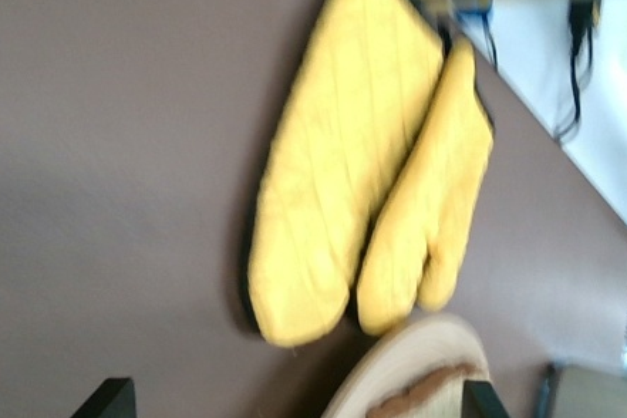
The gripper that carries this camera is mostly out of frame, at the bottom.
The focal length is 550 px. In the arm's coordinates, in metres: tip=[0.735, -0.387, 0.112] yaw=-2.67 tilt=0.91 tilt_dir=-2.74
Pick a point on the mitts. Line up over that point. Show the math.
Mitts: at (357, 168)
Going straight down, the gripper lands at: (96, 329)
Gap right in the picture ≈ 0.167 m
Gap up in the picture ≈ 0.057 m
Picture right, in the arm's axes = (cos(yaw), sin(yaw)) = (cos(-2.67), sin(-2.67)) = (-0.891, -0.454)
Picture up, in the arm's axes = (-sin(yaw), cos(yaw)) = (0.454, -0.891)
Move = gap right × picture right + gap up × picture up = 0.167 × (-0.891, -0.454) + 0.057 × (0.454, -0.891) = (-0.123, -0.127) m
New position = tip + move = (0.735, -0.387) + (-0.123, -0.127) = (0.612, -0.514) m
Length of the move = √((-0.123)² + (-0.127)²) = 0.177 m
Lined up before the move (within 0.02 m)? 0.177 ≥ 0.02, so no
